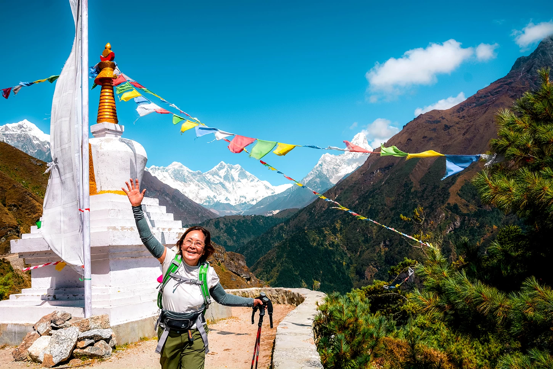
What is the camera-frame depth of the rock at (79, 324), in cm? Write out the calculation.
Edge pixels: (71, 325), (89, 324)
True span across the view: about 34.0 cm
Span in pixels = sqrt((89 - 71)^2 + (325 - 324)^2) = 18 px
Focal length: about 370 px
Depth = focal length * true span / span in pixels = 370 * 34.0 / 18 = 698.9 cm
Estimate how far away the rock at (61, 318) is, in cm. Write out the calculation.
Edge pixels: (51, 323), (66, 312)
True span across the view: about 34.3 cm
Span in pixels = sqrt((66 - 51)^2 + (323 - 312)^2) = 19 px
Depth = focal length * true span / span in pixels = 370 * 34.3 / 19 = 667.9 cm
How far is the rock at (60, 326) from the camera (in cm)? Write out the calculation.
Edge pixels: (51, 326), (71, 323)
True span across the view: about 38.5 cm
Span in pixels = sqrt((71 - 51)^2 + (326 - 323)^2) = 20 px
Depth = focal length * true span / span in pixels = 370 * 38.5 / 20 = 712.2 cm
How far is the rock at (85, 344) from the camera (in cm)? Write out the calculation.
Edge pixels: (76, 347), (94, 340)
True span across the view: about 34.0 cm
Span in pixels = sqrt((94 - 76)^2 + (347 - 340)^2) = 19 px
Depth = focal length * true span / span in pixels = 370 * 34.0 / 19 = 662.1 cm
